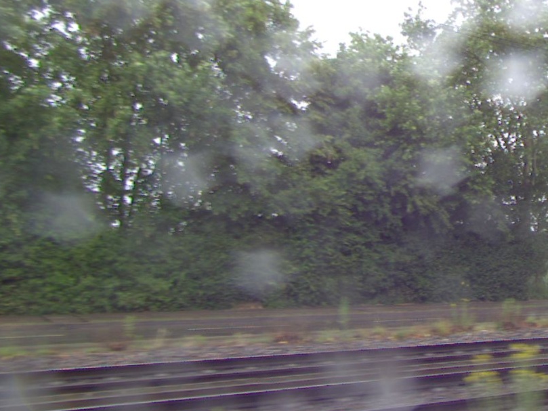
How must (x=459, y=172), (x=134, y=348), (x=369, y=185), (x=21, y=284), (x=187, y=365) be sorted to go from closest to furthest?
(x=187, y=365) < (x=134, y=348) < (x=21, y=284) < (x=369, y=185) < (x=459, y=172)

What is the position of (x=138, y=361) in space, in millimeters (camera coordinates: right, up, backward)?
(-1897, -2155, -9968)

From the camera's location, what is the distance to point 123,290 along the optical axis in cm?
2493

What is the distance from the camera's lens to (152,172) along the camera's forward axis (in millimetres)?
26671

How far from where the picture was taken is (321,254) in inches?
1128

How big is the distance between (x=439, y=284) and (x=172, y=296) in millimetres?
12391

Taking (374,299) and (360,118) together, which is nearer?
(374,299)

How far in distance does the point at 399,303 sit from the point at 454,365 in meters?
17.6

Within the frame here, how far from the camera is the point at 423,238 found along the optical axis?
3056 cm

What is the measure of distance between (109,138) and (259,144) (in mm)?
6191

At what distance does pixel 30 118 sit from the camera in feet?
79.1

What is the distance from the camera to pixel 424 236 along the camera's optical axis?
1208 inches

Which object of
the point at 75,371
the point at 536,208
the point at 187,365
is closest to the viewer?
the point at 75,371

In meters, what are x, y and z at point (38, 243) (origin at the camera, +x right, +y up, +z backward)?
(-7.81, -1.30, -24.57)

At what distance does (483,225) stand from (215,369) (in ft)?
82.6

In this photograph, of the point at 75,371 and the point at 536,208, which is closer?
the point at 75,371

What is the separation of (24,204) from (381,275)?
1440 centimetres

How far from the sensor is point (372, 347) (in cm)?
1136

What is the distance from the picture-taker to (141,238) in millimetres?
25971

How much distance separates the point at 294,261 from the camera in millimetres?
28054

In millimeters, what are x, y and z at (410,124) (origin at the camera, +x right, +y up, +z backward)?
(5823, 3385, -28394)

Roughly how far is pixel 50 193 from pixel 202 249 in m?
5.44

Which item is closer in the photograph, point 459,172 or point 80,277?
point 80,277
